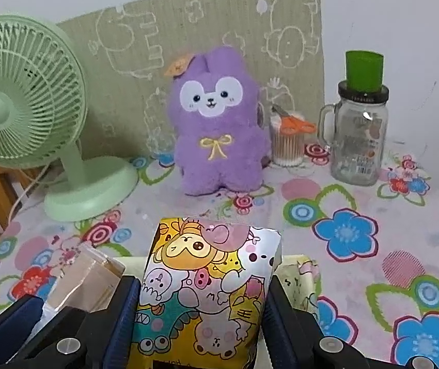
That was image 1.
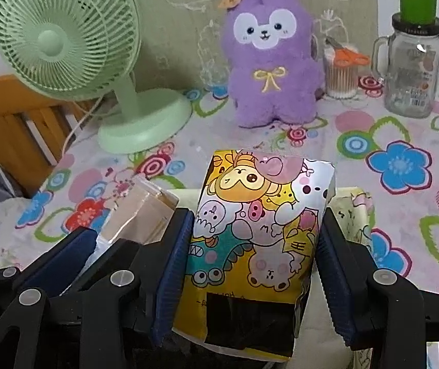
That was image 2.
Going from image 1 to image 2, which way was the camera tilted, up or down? down
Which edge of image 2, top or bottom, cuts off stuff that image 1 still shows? top
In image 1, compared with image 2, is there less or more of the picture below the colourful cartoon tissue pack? less
